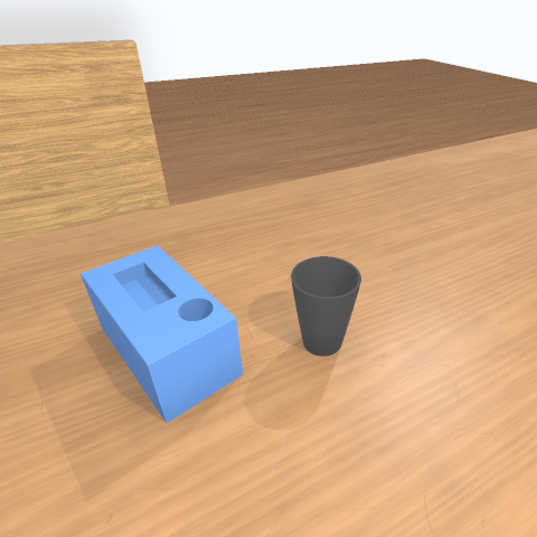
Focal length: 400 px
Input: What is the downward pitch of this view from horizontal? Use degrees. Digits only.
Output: 36
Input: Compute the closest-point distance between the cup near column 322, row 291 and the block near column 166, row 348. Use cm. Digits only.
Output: 5
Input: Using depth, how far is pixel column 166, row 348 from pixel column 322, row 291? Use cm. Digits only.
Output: 15
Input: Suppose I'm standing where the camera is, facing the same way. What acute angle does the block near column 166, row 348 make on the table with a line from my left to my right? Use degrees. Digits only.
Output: 52
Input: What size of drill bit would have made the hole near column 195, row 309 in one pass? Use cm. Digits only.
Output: 3
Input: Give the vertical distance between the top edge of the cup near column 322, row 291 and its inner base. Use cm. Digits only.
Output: 7
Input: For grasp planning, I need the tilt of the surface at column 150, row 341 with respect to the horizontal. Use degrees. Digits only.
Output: 0
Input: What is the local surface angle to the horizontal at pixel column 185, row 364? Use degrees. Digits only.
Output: 90
